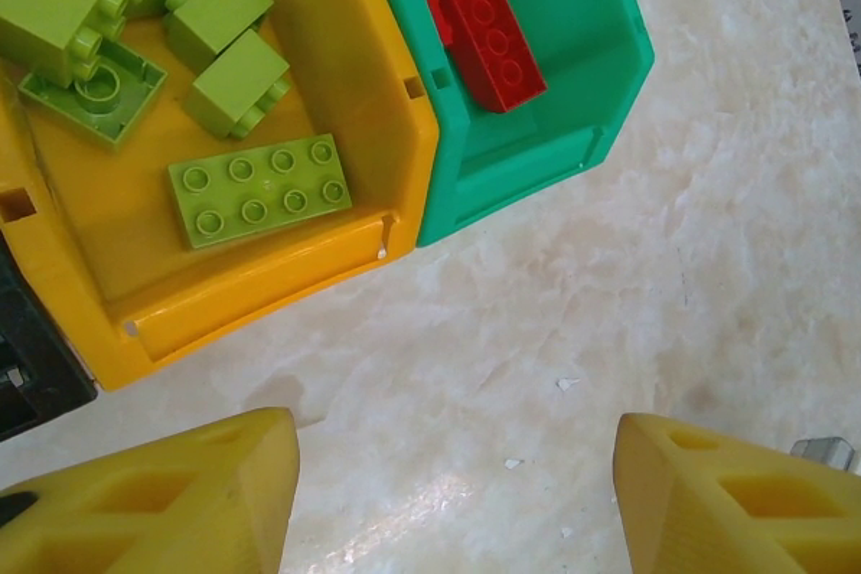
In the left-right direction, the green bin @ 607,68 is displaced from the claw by 0.070 m right.
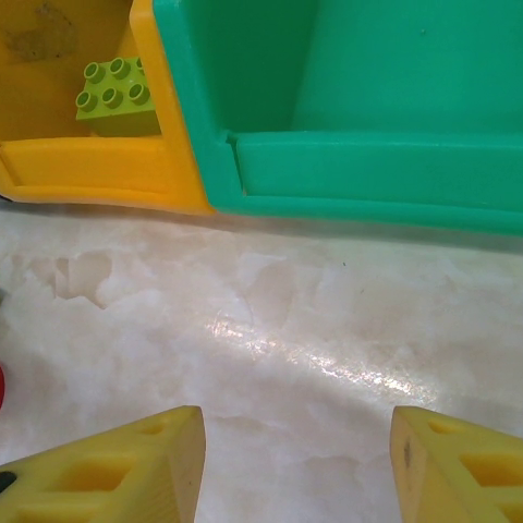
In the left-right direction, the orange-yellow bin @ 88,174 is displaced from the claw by 0.085 m left.
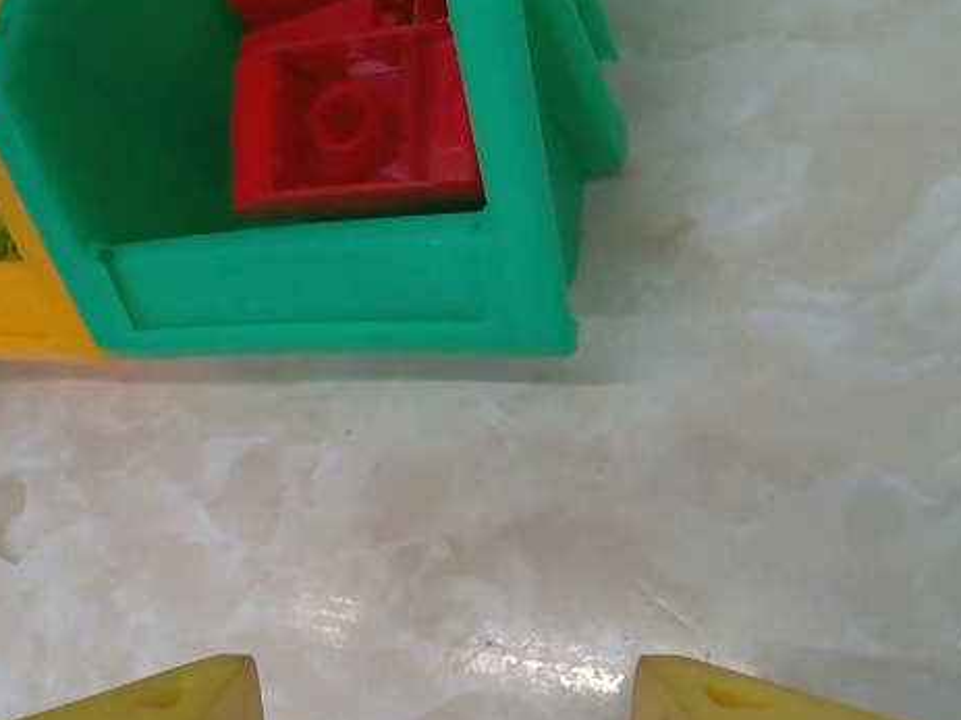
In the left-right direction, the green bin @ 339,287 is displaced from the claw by 0.021 m left.
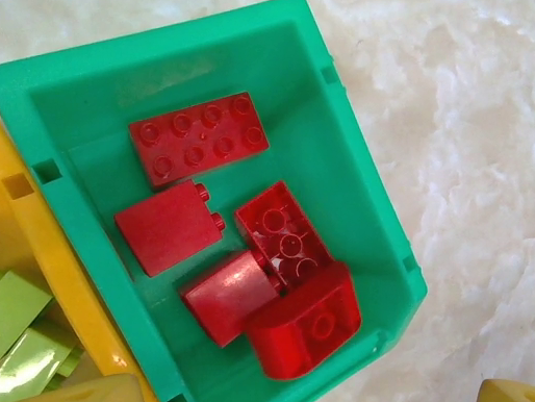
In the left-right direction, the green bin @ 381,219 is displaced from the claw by 0.031 m right.
